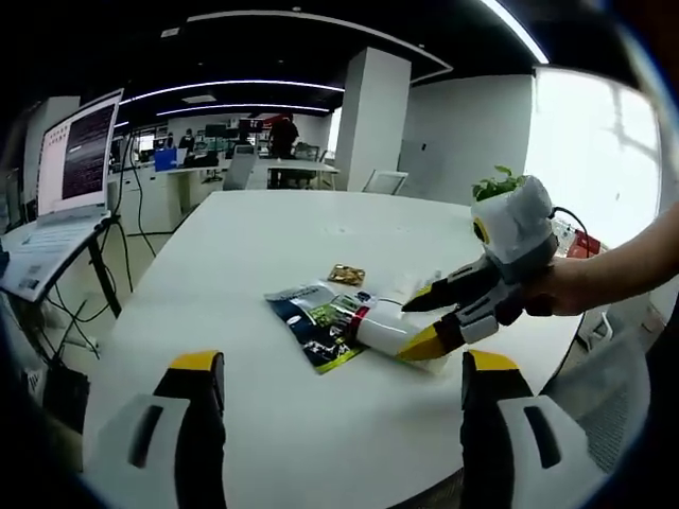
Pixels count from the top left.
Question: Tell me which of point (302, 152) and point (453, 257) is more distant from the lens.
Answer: Of the pair point (302, 152) and point (453, 257), the one farther out is point (302, 152).

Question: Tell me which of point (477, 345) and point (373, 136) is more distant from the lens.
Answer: Of the pair point (477, 345) and point (373, 136), the one farther out is point (373, 136).

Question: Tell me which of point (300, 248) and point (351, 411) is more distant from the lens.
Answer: Of the pair point (300, 248) and point (351, 411), the one farther out is point (300, 248).

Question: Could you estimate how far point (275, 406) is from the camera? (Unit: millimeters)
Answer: From the viewpoint of this photo, point (275, 406) is 182 millimetres away.

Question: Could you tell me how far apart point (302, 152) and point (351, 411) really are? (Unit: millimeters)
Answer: In the real scene, point (302, 152) and point (351, 411) are separated by 4247 millimetres, point to point.

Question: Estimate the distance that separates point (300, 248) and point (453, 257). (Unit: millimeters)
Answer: The actual distance between point (300, 248) and point (453, 257) is close to 418 millimetres.

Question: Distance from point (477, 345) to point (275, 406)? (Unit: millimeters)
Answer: Point (275, 406) and point (477, 345) sit about 299 millimetres from each other.

